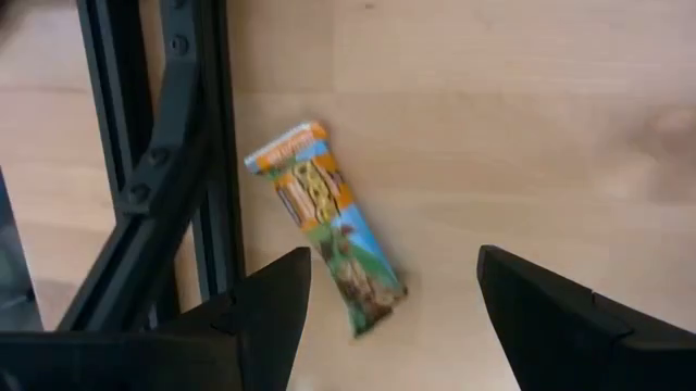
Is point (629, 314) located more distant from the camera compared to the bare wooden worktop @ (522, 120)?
no
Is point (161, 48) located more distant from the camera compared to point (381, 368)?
no
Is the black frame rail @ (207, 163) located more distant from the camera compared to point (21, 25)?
no
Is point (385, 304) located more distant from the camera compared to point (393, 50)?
yes
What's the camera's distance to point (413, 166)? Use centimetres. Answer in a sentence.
From the viewpoint of this photo, point (413, 166) is 18.6 cm away.
